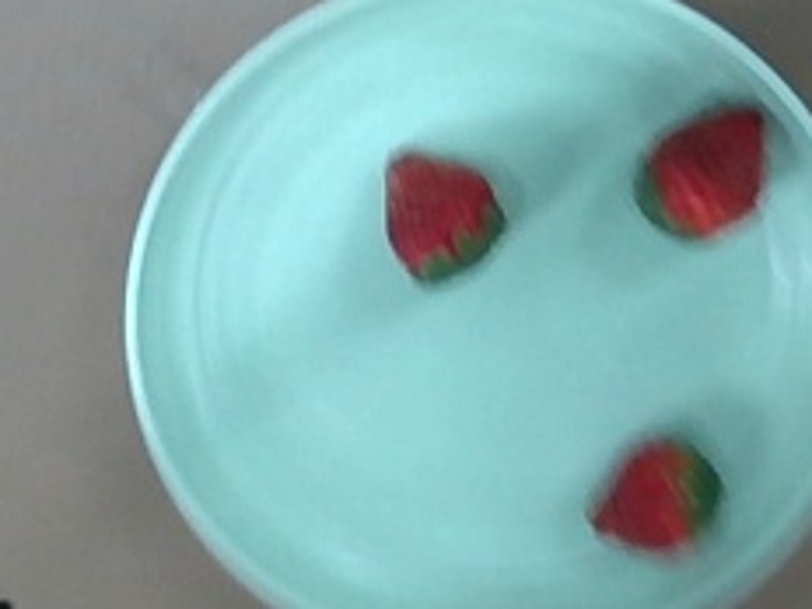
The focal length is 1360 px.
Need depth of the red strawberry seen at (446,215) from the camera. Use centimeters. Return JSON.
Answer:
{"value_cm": 34.9}
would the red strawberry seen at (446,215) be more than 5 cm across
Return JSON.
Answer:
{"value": false}
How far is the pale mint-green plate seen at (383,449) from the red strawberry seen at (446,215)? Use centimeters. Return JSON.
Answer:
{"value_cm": 7.9}
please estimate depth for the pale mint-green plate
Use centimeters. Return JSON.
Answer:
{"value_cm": 38.4}
